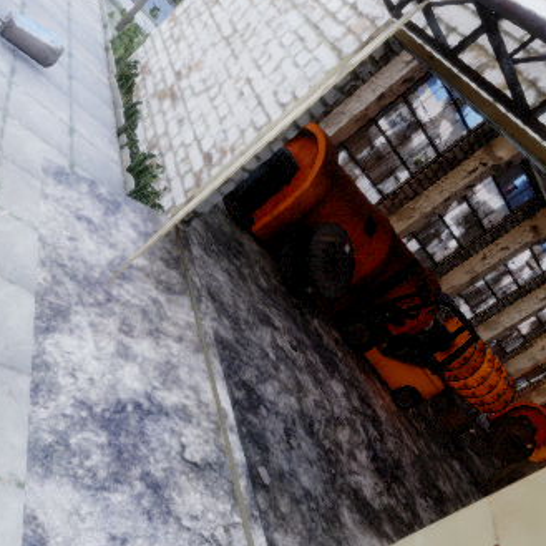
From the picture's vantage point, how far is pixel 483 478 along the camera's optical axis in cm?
1515

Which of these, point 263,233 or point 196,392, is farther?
point 263,233

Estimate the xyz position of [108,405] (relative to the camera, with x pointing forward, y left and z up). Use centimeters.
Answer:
(464, 148, -121)

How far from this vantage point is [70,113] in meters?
8.48

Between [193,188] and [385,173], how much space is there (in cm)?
6935

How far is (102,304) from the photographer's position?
219 inches

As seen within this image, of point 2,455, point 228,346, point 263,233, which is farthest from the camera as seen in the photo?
point 263,233

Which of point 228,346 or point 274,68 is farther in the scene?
point 274,68

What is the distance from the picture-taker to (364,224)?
1212 centimetres

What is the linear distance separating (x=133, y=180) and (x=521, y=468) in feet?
40.1

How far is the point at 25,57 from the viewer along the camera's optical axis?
8447mm

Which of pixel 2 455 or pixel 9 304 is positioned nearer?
pixel 2 455

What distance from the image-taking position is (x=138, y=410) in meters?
4.83

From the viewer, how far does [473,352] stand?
17.1m

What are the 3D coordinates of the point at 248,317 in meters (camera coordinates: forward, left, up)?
(7.93, 0.39, -0.70)

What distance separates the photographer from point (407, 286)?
13.8 m

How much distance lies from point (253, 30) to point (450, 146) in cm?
944

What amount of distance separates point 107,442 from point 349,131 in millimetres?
11837

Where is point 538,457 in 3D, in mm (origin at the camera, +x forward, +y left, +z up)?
(21753, -10904, -7671)

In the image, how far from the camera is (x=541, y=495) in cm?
321

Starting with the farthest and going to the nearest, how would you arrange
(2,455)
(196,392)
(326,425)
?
(326,425) → (196,392) → (2,455)

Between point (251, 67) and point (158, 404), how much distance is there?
19.6 ft

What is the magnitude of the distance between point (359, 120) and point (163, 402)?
1107cm
